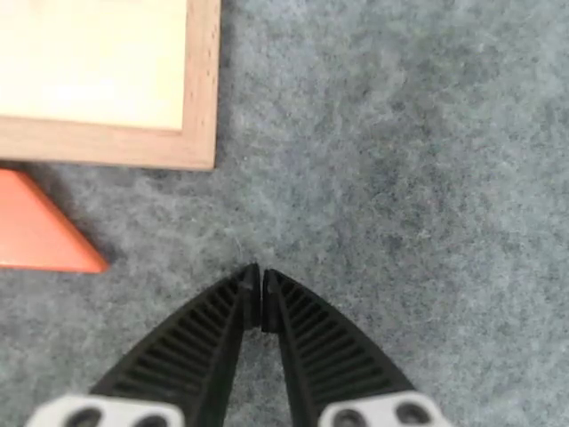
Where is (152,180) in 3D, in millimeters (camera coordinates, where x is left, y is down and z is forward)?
(42, -10, 120)

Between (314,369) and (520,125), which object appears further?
(520,125)

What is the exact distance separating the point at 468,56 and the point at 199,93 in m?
0.095

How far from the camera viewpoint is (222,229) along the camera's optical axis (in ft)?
0.409

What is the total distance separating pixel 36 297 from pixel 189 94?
0.073 m

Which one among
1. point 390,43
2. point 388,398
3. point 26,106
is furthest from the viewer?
point 390,43

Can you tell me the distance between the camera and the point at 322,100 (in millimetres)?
132

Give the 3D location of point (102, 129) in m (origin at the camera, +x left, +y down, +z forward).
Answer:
(0.054, -0.024, 0.113)

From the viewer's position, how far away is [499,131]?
147 mm

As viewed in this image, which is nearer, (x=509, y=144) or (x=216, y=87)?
(x=216, y=87)

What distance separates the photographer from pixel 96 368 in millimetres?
118

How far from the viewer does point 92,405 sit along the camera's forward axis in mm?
71

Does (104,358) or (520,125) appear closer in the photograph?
(104,358)

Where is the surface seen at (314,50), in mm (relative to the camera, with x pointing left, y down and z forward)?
(-7, -53, 131)

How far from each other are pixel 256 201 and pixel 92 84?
2.27 inches

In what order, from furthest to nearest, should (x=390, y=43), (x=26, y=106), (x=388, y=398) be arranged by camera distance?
(x=390, y=43), (x=26, y=106), (x=388, y=398)

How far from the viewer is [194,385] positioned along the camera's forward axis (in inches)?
3.23

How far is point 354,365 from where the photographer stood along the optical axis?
0.287 feet

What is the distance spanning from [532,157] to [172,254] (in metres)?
0.133

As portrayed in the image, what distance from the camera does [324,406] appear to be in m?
0.077

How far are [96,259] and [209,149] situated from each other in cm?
4.4

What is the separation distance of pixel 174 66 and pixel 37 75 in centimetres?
3.7

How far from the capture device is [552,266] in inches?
6.09
